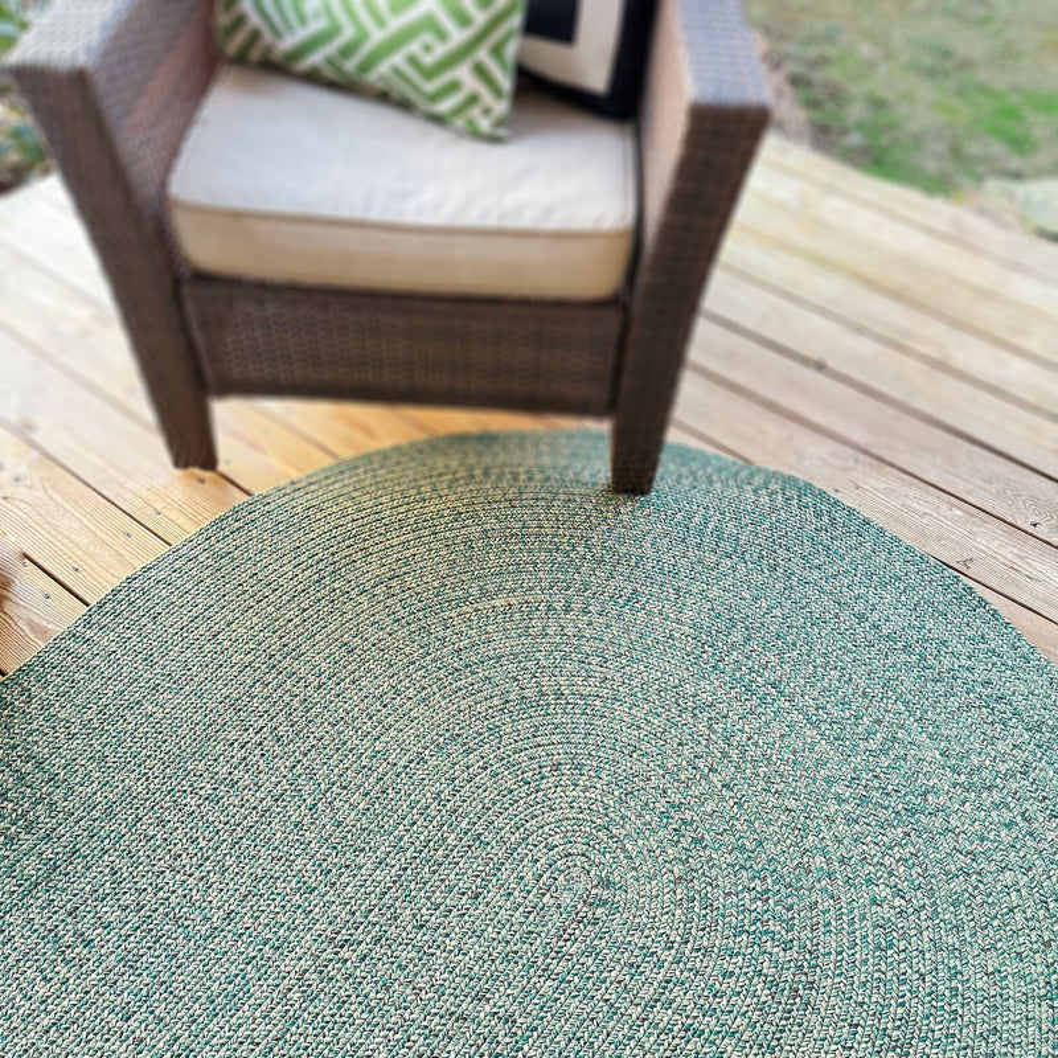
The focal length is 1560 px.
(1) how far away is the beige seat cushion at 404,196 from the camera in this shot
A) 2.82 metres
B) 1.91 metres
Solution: B
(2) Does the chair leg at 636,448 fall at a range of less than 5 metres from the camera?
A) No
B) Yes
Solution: B
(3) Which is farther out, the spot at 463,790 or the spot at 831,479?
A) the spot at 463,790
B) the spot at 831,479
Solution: B
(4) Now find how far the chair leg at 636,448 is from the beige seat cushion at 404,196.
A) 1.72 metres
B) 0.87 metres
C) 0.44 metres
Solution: C
